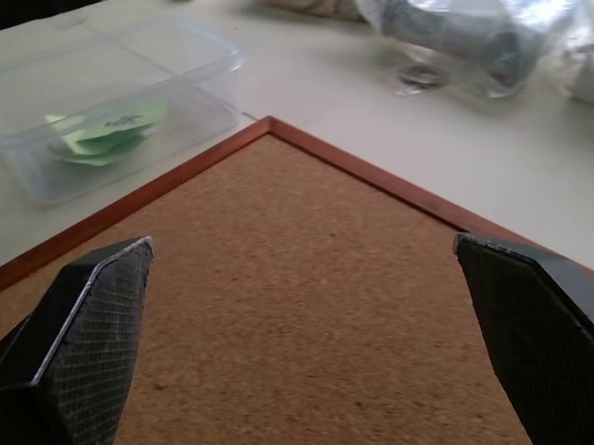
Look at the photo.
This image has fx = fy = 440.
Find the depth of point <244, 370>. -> Roughly 201 millimeters from the viewpoint.
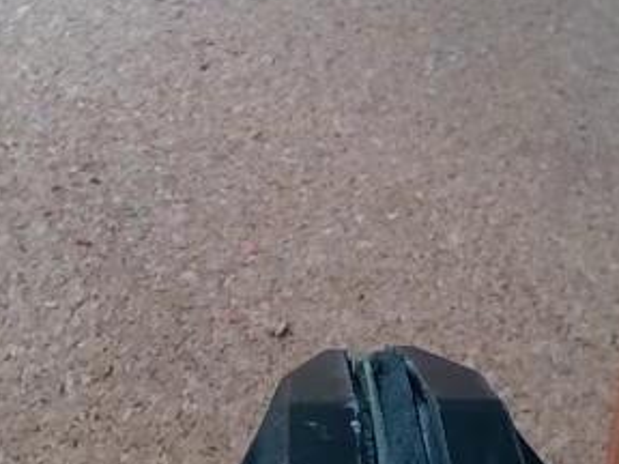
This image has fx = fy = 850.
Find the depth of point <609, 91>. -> Roughly 273 millimeters from the viewpoint.
